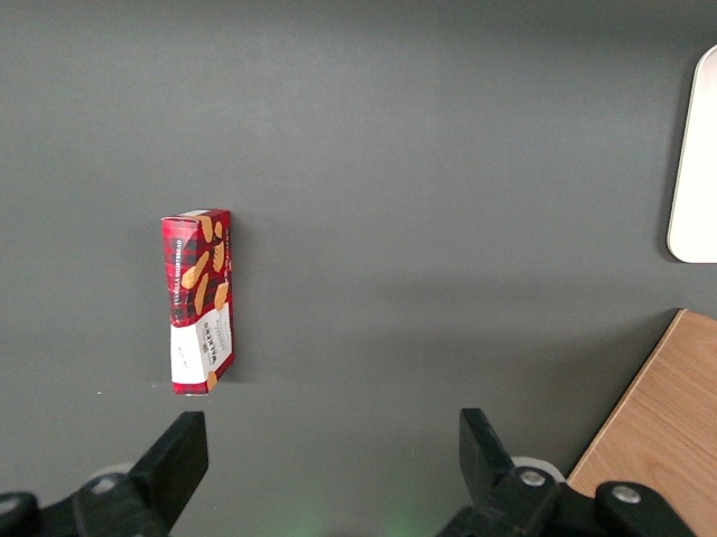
The distance from the camera to the spot at pixel (664, 430) is 52 cm.
Looking through the camera, the spot at pixel (511, 29) is about 49 cm away.
The spot at pixel (525, 123) is at a depth of 51 cm.
